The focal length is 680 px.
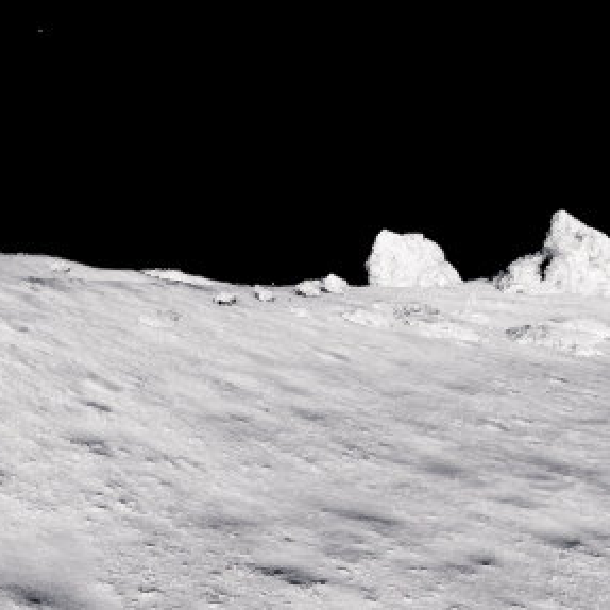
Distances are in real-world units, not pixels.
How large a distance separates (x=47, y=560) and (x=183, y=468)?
105 inches

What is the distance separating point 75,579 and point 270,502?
297 centimetres

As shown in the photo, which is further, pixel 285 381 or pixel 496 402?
pixel 496 402

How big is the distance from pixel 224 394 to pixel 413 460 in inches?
125

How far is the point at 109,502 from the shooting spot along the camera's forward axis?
7522 mm

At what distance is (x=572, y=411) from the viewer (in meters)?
14.4

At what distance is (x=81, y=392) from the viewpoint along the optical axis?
10.0 metres

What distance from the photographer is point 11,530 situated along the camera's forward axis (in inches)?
258

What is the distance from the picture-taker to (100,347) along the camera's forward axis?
1225 cm

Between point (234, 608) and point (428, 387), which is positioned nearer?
point (234, 608)

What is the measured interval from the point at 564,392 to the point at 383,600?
9.78 meters

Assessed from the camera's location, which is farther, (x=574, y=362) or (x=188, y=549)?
(x=574, y=362)

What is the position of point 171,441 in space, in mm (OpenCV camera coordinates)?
(-1912, 1878, 9355)

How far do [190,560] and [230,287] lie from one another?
1364 cm

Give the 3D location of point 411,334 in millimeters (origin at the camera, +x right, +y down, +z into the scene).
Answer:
(2431, 700, 17537)

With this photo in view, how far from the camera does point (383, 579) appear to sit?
280 inches

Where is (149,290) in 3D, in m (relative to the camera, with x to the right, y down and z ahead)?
(-4.21, -0.39, 17.61)

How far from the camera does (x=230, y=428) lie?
10.3 m

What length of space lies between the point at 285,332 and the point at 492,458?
5925mm

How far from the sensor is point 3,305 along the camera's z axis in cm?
1340

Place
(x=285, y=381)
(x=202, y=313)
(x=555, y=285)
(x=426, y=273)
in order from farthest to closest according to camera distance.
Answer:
(x=426, y=273) → (x=555, y=285) → (x=202, y=313) → (x=285, y=381)

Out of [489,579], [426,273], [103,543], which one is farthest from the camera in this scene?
[426,273]

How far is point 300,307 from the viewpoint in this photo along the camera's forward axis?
18.7 metres
